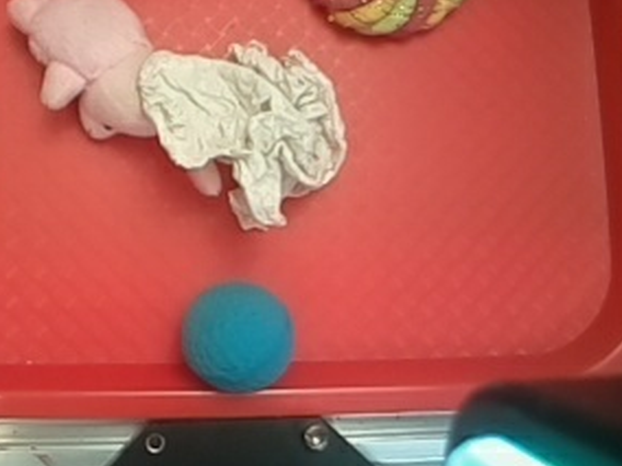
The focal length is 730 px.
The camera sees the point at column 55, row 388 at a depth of twenty-six centimetres.
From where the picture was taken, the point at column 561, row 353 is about thirty centimetres away.
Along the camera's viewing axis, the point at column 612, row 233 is thirty centimetres out.
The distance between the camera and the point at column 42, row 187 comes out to twenty-seven centimetres.
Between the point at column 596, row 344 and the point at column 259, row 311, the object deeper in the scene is the point at column 596, row 344.
